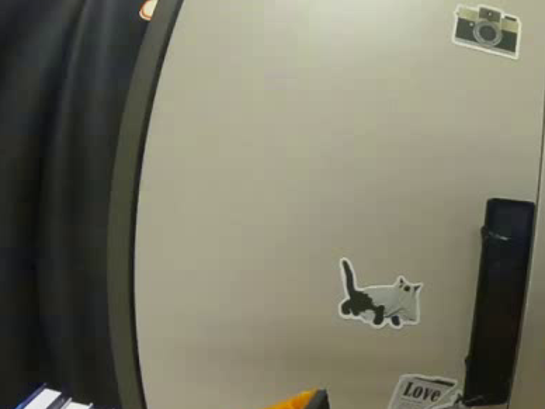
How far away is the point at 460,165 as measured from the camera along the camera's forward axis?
0.253 meters

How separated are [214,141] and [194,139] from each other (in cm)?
1.2

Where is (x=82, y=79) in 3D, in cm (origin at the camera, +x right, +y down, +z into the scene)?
(-43.5, -28.7, 88.3)

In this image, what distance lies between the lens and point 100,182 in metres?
0.877

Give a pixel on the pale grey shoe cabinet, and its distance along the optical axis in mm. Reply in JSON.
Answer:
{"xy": [332, 149], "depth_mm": 259}

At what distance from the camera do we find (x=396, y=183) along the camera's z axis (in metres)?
0.256

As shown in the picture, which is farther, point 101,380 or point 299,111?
point 101,380

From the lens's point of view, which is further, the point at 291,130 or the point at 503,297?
the point at 291,130

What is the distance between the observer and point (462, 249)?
254 millimetres

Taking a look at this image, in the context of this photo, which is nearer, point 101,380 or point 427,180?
point 427,180

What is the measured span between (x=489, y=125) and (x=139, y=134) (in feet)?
0.704

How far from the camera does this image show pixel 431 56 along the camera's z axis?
0.830ft

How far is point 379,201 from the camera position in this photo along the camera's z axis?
0.257 m

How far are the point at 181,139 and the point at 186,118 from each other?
0.014m

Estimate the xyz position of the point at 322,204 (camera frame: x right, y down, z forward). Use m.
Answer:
(0.029, 0.000, 0.260)

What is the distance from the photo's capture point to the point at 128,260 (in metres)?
0.261

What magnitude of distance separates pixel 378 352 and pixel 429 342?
33 millimetres

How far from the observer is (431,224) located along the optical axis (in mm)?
256
